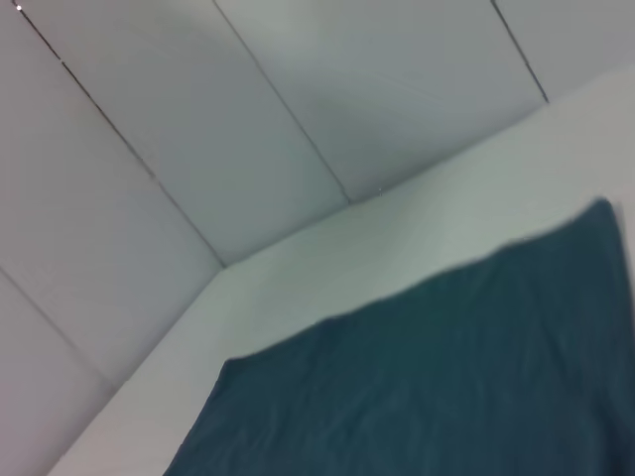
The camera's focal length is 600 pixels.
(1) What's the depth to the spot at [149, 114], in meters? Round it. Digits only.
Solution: 1.21
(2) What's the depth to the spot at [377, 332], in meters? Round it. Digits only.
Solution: 0.66
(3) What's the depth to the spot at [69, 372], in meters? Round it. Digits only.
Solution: 1.06
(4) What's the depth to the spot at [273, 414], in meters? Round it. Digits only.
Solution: 0.65
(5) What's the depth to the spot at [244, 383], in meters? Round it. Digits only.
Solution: 0.76
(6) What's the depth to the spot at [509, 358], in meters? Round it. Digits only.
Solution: 0.49
